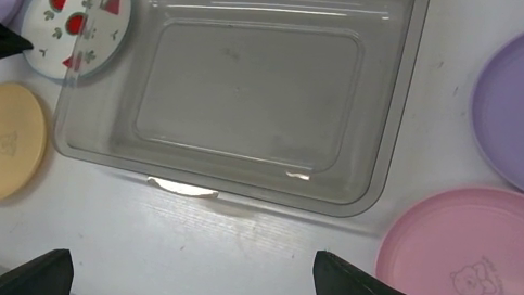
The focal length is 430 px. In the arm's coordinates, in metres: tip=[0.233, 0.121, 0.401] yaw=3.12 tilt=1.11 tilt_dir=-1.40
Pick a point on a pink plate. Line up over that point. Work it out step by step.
Pink plate: pixel (463, 252)
Going straight down, the gripper lands at: (319, 283)
Error right in the image ≈ 0.153 m
Error up in the image ≈ 0.031 m
Image right, in the arm's axes = (cos(yaw), sin(yaw)) = (cos(3.12), sin(3.12)) = (-1.000, 0.022)
Image up, in the arm's axes = (-sin(yaw), cos(yaw)) = (-0.022, -1.000)
Move = error right * image right + error up * image up = 0.153 * (-1.000, 0.022) + 0.031 * (-0.022, -1.000) = (-0.154, -0.028) m
Target = tip + move = (0.233, 0.121) + (-0.154, -0.028) = (0.079, 0.093) m
Length of the move = sqrt((-0.154)^2 + (-0.028)^2) = 0.157 m
Lined up already (within 0.02 m)? 0.157 >= 0.02, so no
